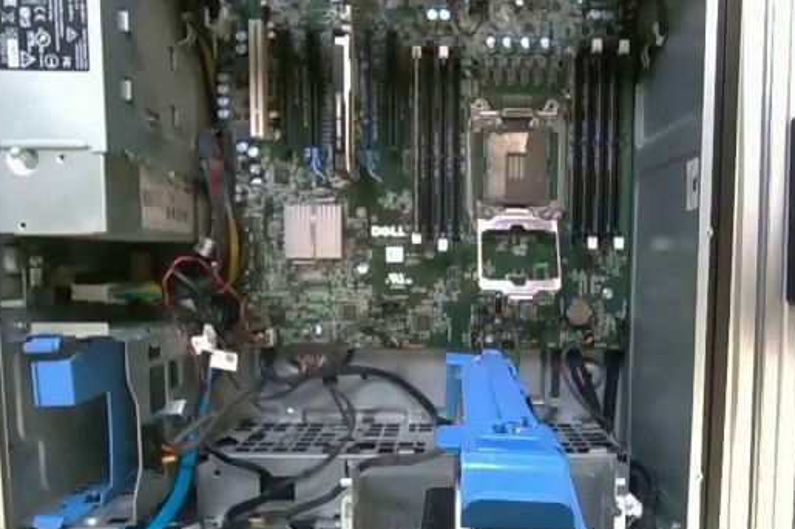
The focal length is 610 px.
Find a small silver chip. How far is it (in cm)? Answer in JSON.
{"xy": [314, 224], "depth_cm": 46.7}
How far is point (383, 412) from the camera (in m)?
0.501
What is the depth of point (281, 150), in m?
0.467
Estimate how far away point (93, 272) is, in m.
0.403
